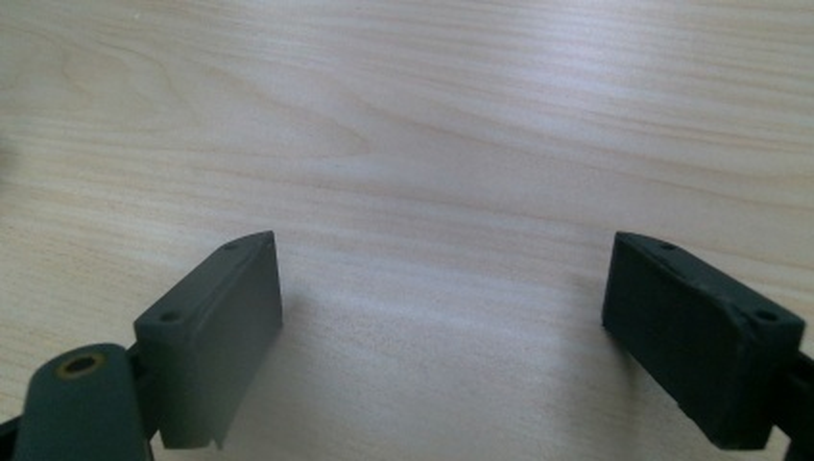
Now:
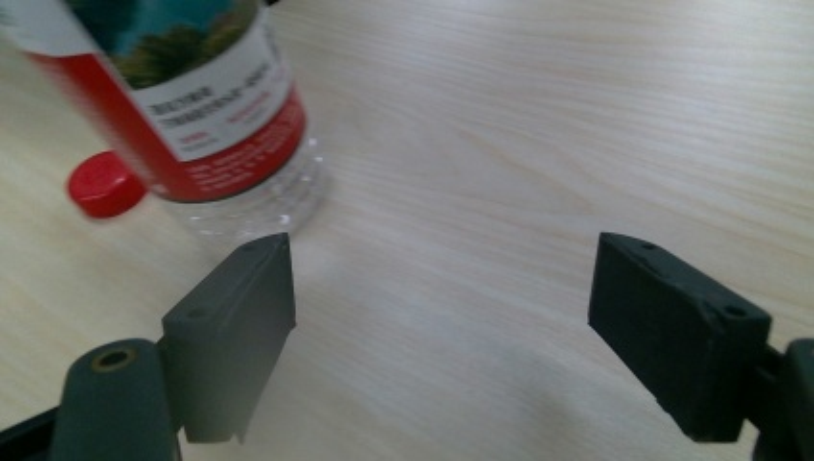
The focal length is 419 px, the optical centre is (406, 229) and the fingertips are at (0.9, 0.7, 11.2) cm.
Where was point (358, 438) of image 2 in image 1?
out of view
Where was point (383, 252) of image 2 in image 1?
[82, 245]
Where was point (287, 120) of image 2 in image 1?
out of view
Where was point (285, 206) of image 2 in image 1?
out of view
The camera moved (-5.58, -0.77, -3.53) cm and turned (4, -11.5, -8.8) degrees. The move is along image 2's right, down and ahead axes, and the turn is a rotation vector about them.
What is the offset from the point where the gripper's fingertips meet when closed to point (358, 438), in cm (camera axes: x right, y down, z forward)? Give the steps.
Same point in image 1: out of view, so can't triangulate
Estimated depth: about 12.8 cm
Right of the camera = (x - centre x) * depth / focal length = (358 - 406) * 12.8 / 419 = -1.5 cm
Down from the camera = (y - centre y) * depth / focal length = (438 - 229) * 12.8 / 419 = 6.4 cm
From the fingertips = (right, down, depth) - fingertips = (-1.5, 6.4, 12.8) - (0.9, 0.7, 11.2) = (-2.4, 5.7, 1.6) cm
Between the fingers? no
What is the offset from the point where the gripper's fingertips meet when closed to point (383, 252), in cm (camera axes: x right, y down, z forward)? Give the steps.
Same point in image 1: (82, 245)
Lens distortion: small
Corrected for the turn = (82, 245) rotated by (-4, 11.5, 8.8) degrees = (198, 233)
Parallax in x = 198 - 383 = -185 px
Pixels from centre = 198 - 406 = -208 px
Depth = (focal length * move right - pixels from centre * move ahead) / parallax = (419 * (-5.58) - (-208) * (-3.53)) / (-185) = (-2338.02 - 734.24) / (-185) = -3072.26 / (-185) = 16.6 cm
Right of the camera = (x - centre x) * depth / focal length = (383 - 406) * 16.6 / 419 = -0.9 cm
Down from the camera = (y - centre y) * depth / focal length = (252 - 229) * 16.6 / 419 = 0.9 cm
From the fingertips = (right, down, depth) - fingertips = (-0.9, 0.9, 16.6) - (0.9, 0.7, 11.2) = (-1.8, 0.2, 5.4) cm
Between the fingers? no
